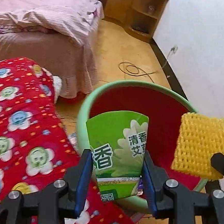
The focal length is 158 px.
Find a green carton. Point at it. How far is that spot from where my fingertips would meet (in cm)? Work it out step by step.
Where the fingertips would meet: pixel (117, 154), depth ~ 13.1 cm
Green carton: pixel (117, 146), depth ~ 10.4 cm
Ahead = object depth - fingertip depth = 10.4 - 13.1 = -2.7 cm
Right of the fingertips ~ 0.0 cm
Down from the fingertips ~ -1.2 cm
Distance = sqrt(ahead**2 + right**2 + down**2) = sqrt((-2.7)**2 + 0.0**2 + (-1.2)**2) = 3.0 cm
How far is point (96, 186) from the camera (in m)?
0.17
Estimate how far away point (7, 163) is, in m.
0.15
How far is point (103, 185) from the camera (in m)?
0.10
